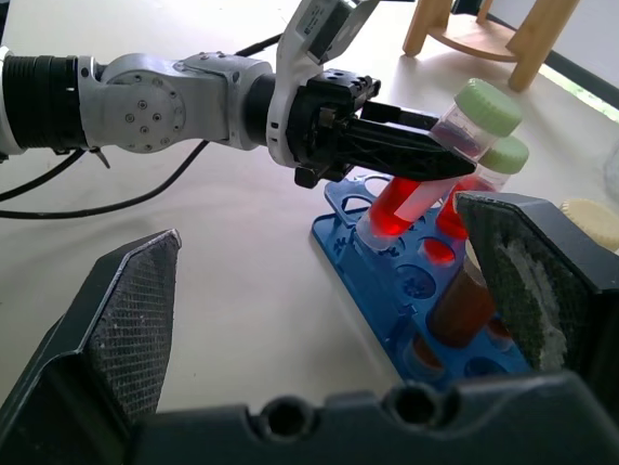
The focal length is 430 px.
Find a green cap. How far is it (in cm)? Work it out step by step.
Pixel: (488, 107)
Edges: (464, 88), (514, 128)
Span in pixels = √((514 - 464)² + (128 - 88)²) = 64 px
Actual span ≈ 3.2 cm
Depth = focal length × actual span / span in pixels = 430 × 3.2 / 64 = 21.5 cm
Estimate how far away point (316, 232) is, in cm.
33.8
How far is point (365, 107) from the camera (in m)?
0.27
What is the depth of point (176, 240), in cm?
10.4
